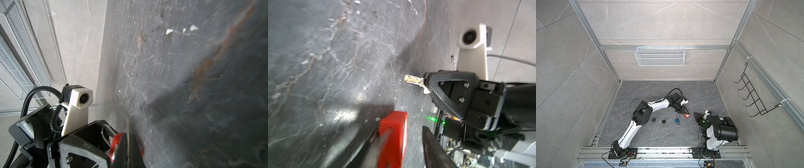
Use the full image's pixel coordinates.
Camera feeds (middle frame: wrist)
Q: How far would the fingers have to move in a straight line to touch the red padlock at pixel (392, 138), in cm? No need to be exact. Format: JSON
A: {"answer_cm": 1}
